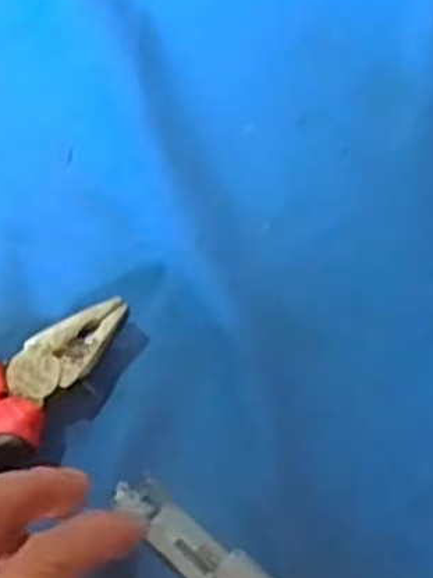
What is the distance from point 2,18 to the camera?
483mm

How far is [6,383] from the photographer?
1.235 ft

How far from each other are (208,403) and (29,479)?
3.46 inches

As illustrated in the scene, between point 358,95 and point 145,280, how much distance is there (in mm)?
136

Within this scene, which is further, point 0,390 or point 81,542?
point 0,390

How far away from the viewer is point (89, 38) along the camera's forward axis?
47.4cm

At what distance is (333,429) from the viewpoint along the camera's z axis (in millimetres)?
373

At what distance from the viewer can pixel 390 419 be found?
37.6 cm

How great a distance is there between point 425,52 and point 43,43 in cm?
18.2

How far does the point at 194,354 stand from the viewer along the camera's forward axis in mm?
394

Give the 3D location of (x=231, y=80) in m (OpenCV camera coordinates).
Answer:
(0.007, -0.098, 0.462)

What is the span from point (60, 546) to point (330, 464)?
12.1 cm

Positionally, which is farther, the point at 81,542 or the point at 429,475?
the point at 429,475

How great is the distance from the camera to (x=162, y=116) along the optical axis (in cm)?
45.2

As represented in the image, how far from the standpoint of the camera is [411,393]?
0.381 meters

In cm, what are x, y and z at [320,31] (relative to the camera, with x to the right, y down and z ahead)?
(5.0, -12.3, 47.2)

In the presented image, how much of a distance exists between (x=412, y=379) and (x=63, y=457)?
14.2 centimetres

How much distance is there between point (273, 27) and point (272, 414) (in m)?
0.201

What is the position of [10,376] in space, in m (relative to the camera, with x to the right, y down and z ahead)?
(-0.080, 0.035, 0.378)

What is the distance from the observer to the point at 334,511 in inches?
14.20
